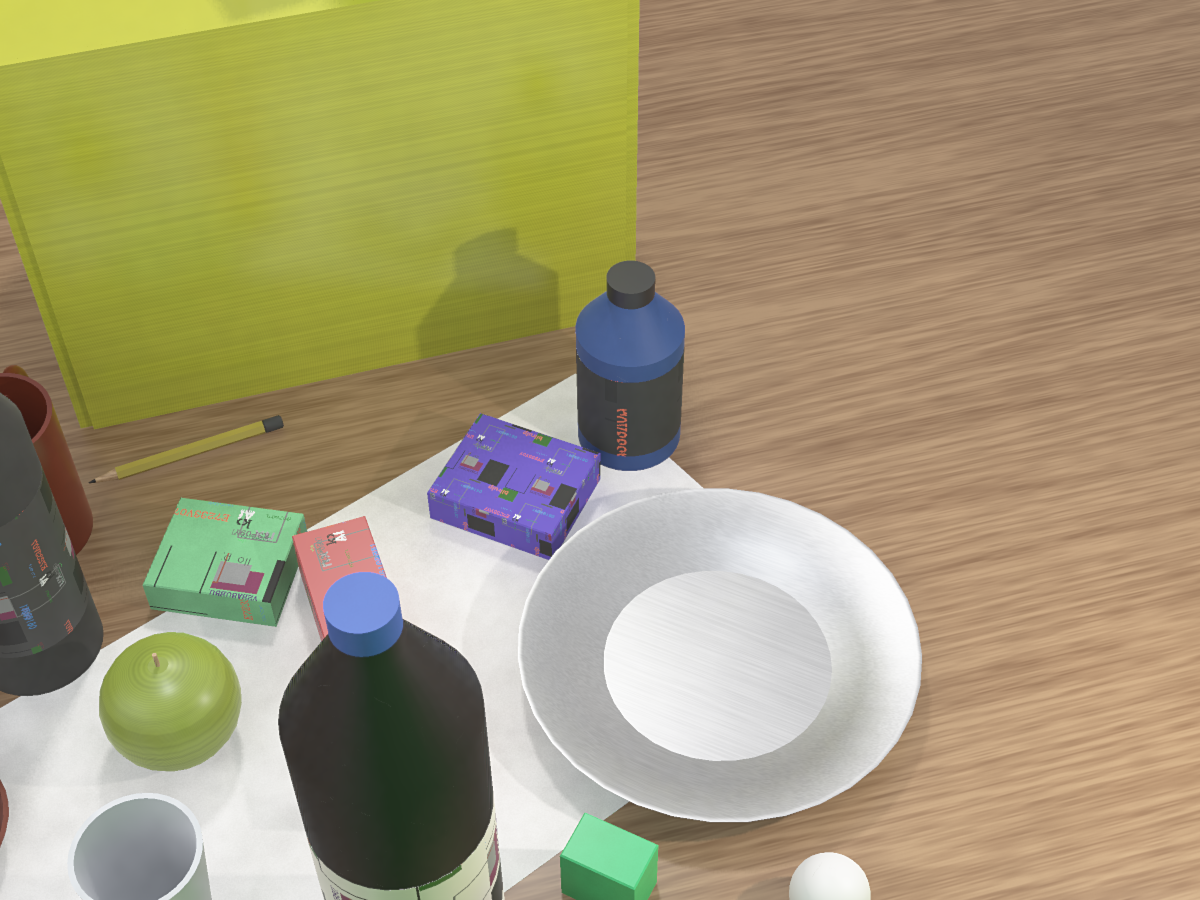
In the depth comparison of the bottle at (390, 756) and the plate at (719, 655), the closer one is the bottle.
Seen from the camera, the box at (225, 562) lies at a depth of 103.8 cm.
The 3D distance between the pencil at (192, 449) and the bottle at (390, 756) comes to 49.0 cm.
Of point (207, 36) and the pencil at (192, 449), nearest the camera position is point (207, 36).
